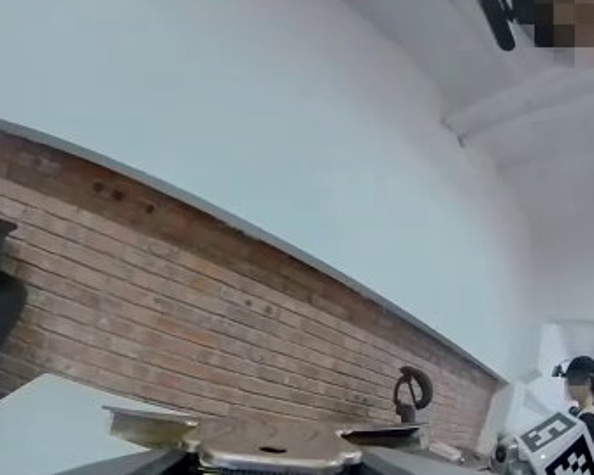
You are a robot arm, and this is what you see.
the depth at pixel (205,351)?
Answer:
82.9 centimetres.
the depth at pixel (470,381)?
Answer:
169.8 centimetres.
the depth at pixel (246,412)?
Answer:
83.9 centimetres.
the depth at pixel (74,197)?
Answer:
73.9 centimetres.
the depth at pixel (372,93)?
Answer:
140.5 centimetres.
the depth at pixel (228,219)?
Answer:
91.2 centimetres.
